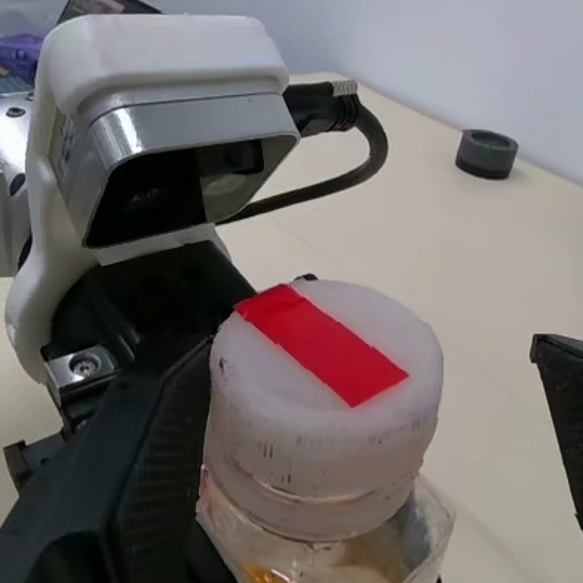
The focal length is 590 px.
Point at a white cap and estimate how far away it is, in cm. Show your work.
Pixel: (316, 468)
Edges: (212, 403), (436, 418)
Apparent size = sqrt((436 - 212)^2 + (418 - 403)^2) = 225 px
Physical size ≈ 3.7 cm
Depth = focal length * physical size / apparent size = 590 * 3.7 / 225 = 9.7 cm
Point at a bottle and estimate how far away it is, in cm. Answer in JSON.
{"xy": [322, 516], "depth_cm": 9.8}
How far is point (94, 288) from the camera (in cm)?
14.2
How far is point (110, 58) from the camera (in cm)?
9.6
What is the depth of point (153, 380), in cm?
7.7
